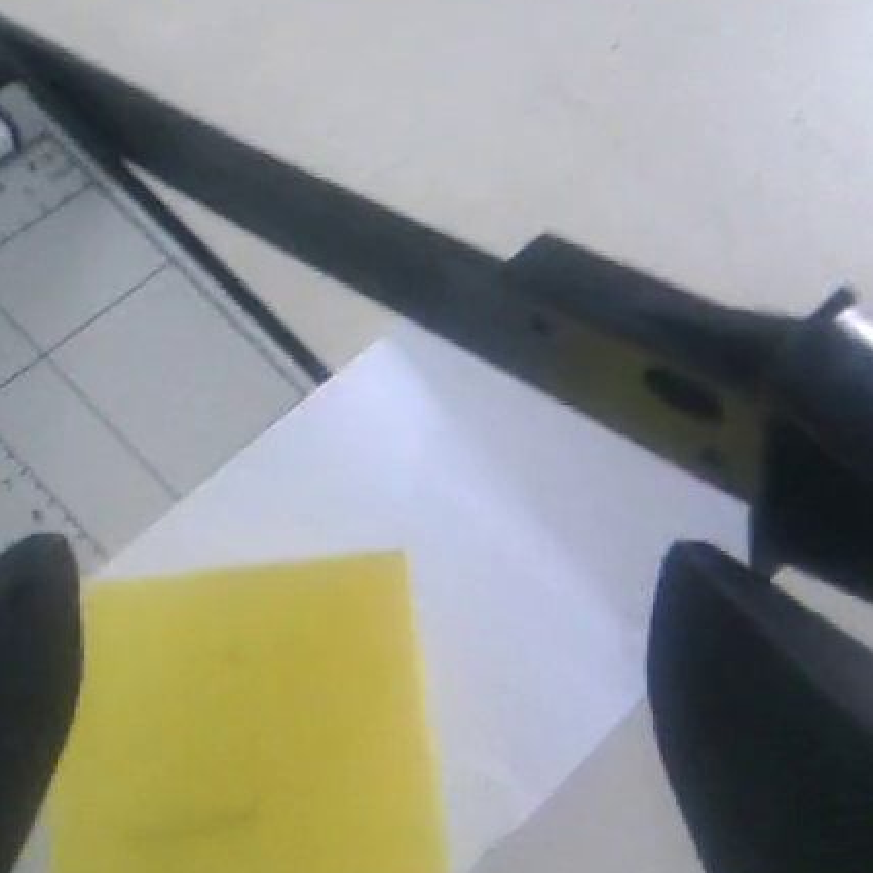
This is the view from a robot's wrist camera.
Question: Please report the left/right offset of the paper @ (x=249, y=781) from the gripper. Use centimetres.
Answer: left 1.9 cm

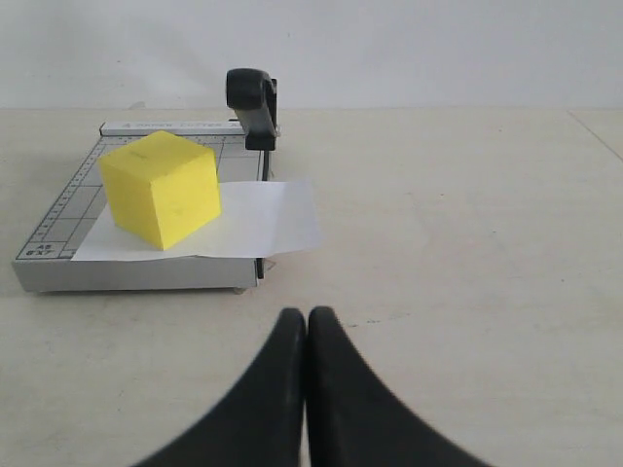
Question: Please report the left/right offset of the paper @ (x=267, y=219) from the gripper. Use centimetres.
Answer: left 3.0 cm

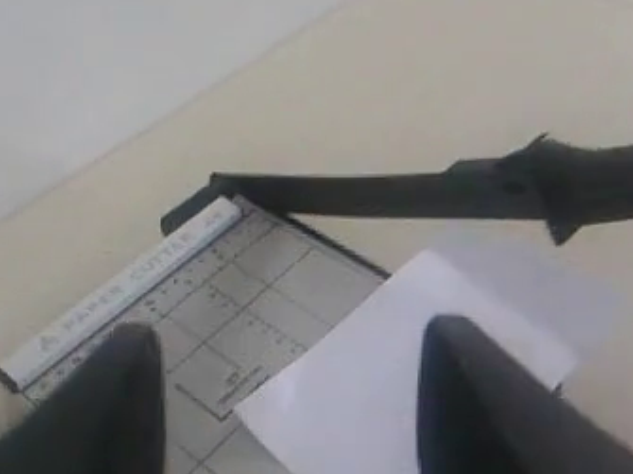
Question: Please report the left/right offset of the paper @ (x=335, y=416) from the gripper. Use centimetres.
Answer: right 3.0 cm

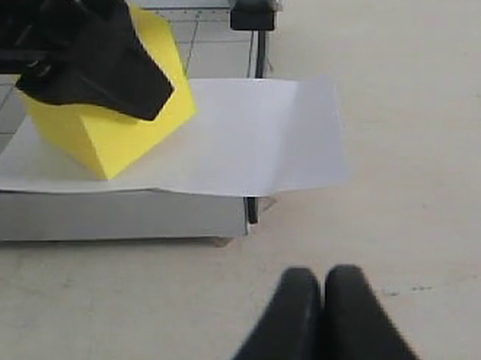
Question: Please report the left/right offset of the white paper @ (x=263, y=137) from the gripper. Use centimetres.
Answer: left 3.0 cm

